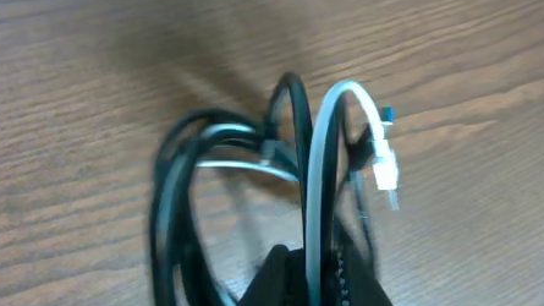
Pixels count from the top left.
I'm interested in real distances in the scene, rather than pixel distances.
[INFO] the spot at [279, 131] → the spot at [59, 158] length: 0.149m.
[INFO] the spot at [263, 72] z-depth: 0.300m.
[INFO] the spot at [132, 74] to the spot at [263, 72] straight line: 0.093m.
[INFO] the spot at [279, 131] distance to camera: 0.295m.
[INFO] true distance the spot at [88, 113] to the spot at [78, 189]: 0.052m.
[INFO] the spot at [132, 74] distance from lens: 0.291m.
[INFO] the spot at [59, 158] depth: 0.284m.
[INFO] measured depth of the spot at [78, 189]: 0.283m.
